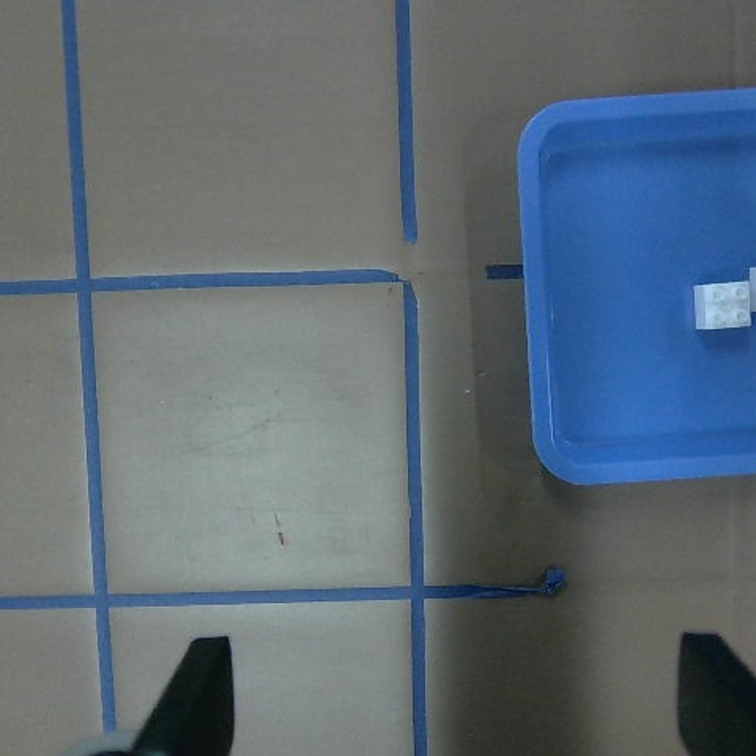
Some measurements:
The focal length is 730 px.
Input: How far off is the tray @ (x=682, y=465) from the hand's fingertips in m?
Output: 0.405 meters
